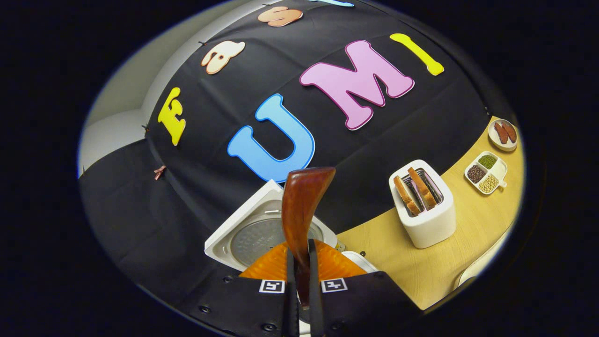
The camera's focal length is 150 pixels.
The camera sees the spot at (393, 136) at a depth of 439 mm.
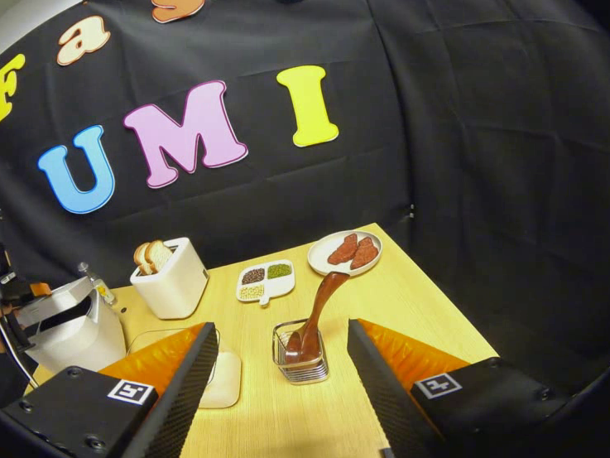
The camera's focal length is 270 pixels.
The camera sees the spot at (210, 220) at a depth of 846 mm.
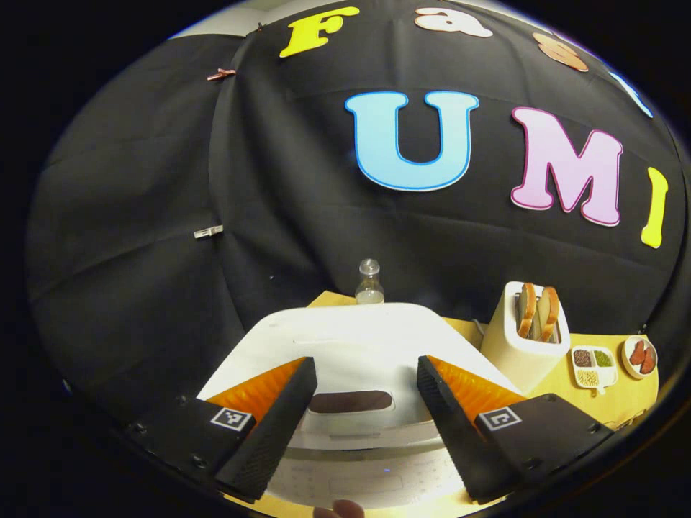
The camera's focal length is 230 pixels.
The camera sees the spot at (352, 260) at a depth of 624 mm.
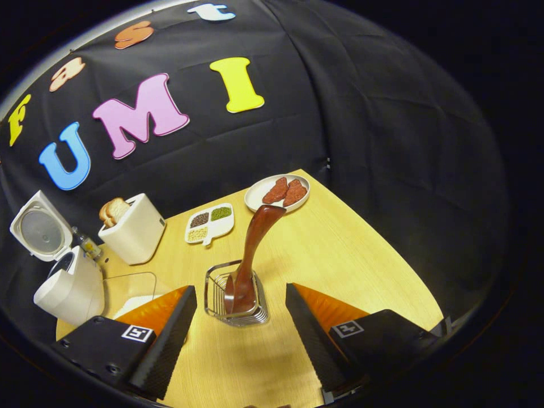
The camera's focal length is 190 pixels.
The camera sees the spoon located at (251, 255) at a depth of 221 mm.
